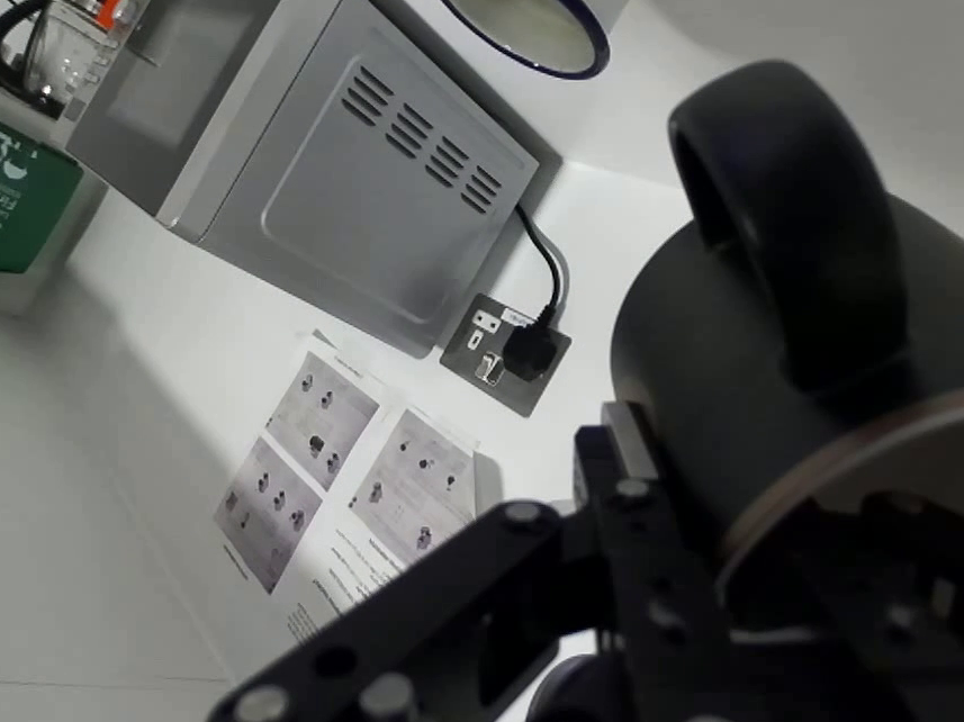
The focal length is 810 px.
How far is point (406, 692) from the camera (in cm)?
8.9
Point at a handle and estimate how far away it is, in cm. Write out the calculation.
Position in the image: (771, 159)
Endpoints: (744, 246), (881, 184)
Size in the image = √((881 - 744)² + (246 - 184)²) = 150 px
Physical size ≈ 2.2 cm
Depth = focal length · physical size / size in the image = 810 · 2.2 / 150 = 11.9 cm
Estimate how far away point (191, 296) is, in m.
1.036
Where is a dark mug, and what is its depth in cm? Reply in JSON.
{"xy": [846, 363], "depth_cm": 12.3}
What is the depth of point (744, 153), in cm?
12.0
